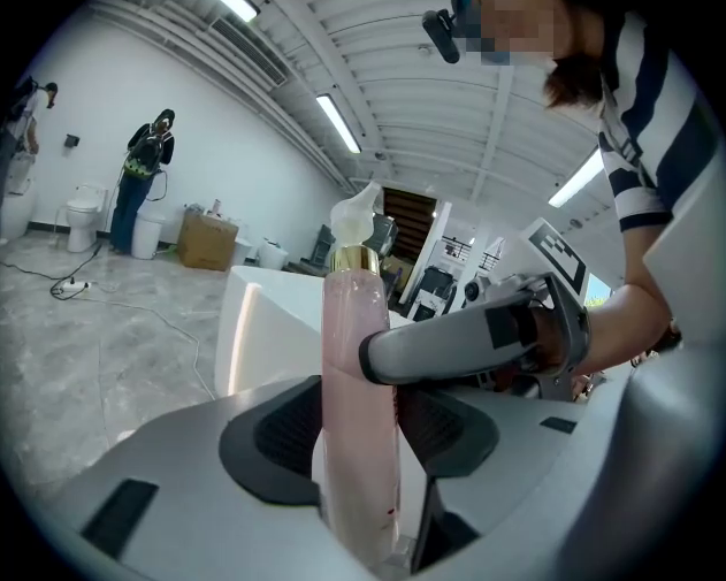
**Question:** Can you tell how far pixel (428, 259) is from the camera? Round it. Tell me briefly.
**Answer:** Maybe 11 ft.

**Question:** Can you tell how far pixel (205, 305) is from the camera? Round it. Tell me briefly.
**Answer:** Maybe 4 ft.

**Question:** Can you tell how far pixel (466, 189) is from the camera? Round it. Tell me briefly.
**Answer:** Maybe 9 ft.

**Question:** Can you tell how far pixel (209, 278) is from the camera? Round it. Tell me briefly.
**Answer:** Maybe 5 ft.

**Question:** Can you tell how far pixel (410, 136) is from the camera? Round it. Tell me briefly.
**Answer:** Maybe 7 ft.

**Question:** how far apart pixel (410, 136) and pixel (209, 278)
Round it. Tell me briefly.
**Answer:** 11 ft

